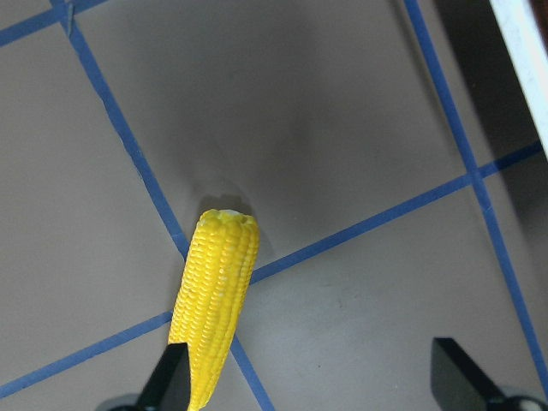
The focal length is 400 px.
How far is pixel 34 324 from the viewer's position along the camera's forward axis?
31.5cm

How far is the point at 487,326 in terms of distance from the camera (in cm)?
35.3

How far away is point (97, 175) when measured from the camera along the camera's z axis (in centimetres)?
30.0

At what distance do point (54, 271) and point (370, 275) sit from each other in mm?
254

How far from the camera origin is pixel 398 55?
308mm

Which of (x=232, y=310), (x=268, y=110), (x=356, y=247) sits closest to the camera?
(x=232, y=310)

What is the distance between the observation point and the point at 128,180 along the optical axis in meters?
0.30

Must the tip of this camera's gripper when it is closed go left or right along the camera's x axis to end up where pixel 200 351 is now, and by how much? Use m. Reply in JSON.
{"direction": "left", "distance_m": 0.067}

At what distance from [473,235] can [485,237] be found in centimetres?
1.2

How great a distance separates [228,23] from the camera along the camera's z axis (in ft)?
0.96

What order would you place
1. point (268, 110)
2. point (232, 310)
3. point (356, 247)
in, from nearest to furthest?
point (232, 310) < point (268, 110) < point (356, 247)

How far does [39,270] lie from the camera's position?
0.31m

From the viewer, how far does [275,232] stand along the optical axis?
0.32 metres

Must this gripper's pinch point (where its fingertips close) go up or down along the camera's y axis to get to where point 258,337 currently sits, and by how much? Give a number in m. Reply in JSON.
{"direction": "down", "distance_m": 0.053}

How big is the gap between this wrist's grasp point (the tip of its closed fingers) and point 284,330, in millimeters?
180

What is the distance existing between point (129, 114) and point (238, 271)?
0.14m

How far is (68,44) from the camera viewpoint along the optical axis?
28.3 centimetres

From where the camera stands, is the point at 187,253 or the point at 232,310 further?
the point at 187,253

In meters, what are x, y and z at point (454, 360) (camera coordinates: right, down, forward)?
(0.057, 0.050, 0.127)

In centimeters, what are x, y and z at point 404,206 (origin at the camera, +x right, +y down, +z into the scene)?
(10.5, 0.2, 32.7)

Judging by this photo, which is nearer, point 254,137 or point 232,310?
point 232,310

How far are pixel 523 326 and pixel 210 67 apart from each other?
0.35 meters

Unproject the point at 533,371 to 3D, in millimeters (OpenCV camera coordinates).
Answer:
(238, 155, 366)

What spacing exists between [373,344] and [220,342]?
13.9 centimetres

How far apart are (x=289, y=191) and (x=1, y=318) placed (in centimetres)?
24.9

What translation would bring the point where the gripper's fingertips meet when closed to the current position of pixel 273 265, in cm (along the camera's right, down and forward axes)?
(-1.5, -0.8, 16.5)
